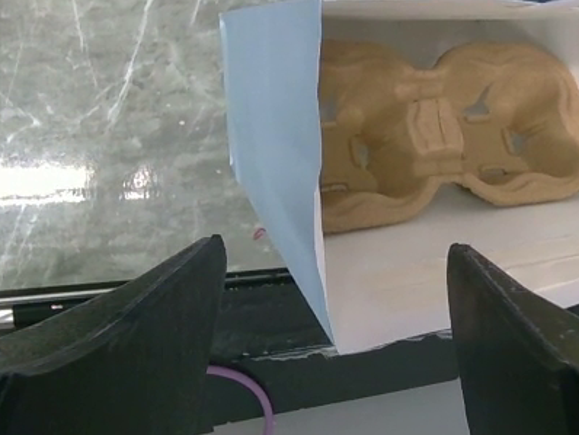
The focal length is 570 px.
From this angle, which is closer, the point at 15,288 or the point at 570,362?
the point at 570,362

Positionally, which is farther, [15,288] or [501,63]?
[15,288]

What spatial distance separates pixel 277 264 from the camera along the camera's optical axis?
1.531ft

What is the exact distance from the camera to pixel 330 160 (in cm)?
34.0

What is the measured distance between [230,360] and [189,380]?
1.174ft

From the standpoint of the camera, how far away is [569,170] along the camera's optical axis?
0.331 metres

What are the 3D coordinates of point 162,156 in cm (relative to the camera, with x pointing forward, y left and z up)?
(42.2, 9.1, 4.5)

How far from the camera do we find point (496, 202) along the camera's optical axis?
311 mm

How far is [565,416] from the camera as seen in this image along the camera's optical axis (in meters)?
0.064

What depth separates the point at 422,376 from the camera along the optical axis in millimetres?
526

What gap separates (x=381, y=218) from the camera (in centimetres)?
29.1

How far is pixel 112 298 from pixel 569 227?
0.251 metres

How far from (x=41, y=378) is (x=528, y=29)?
34.2cm

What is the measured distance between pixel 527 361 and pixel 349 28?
0.863 feet

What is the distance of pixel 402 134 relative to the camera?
0.316m

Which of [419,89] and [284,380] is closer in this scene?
[419,89]

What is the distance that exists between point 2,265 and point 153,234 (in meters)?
0.101

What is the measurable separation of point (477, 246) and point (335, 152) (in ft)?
0.362

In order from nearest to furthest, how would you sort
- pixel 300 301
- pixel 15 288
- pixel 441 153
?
pixel 441 153, pixel 15 288, pixel 300 301

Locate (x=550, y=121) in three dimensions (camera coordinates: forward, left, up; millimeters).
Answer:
(346, -168, 61)

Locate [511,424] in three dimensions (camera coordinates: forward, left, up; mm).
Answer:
(89, -35, -33)

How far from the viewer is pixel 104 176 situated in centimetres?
41.7

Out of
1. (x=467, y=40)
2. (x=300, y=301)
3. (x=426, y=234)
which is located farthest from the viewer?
(x=300, y=301)
